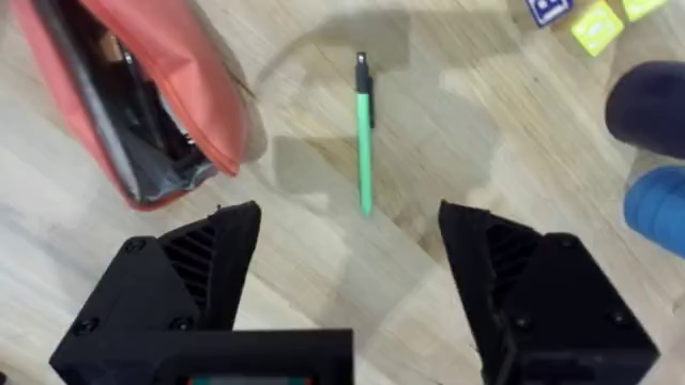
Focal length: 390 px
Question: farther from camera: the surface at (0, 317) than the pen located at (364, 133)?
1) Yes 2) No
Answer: 1) Yes

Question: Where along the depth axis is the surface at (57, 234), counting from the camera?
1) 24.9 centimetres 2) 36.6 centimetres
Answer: 2) 36.6 centimetres

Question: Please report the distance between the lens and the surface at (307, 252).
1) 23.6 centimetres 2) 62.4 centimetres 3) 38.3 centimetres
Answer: 3) 38.3 centimetres

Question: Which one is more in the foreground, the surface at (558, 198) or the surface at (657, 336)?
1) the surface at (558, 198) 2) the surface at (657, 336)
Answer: 1) the surface at (558, 198)

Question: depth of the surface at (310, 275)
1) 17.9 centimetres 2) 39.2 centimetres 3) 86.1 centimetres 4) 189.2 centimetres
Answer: 2) 39.2 centimetres

